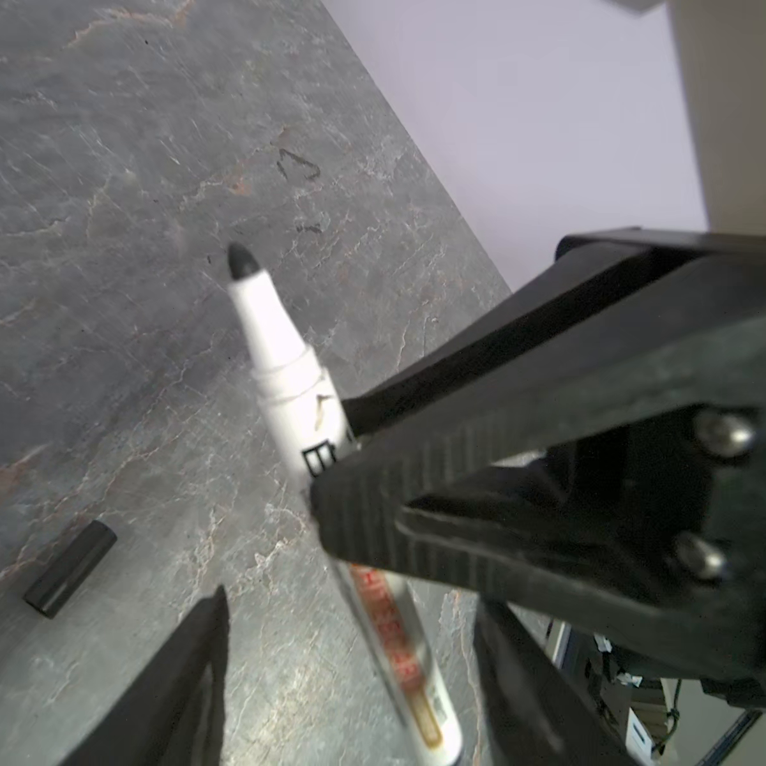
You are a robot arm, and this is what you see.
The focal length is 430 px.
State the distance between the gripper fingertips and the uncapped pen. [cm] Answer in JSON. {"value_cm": 6.2}
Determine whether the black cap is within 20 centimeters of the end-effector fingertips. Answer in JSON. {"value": true}
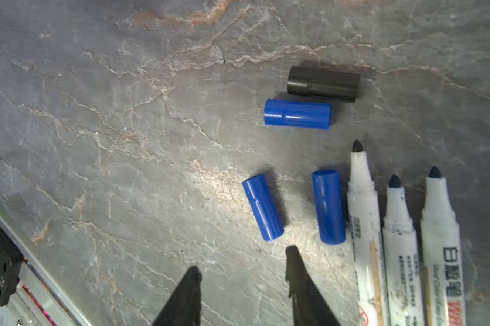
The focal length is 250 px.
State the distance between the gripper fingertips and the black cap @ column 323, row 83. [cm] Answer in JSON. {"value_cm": 8.9}
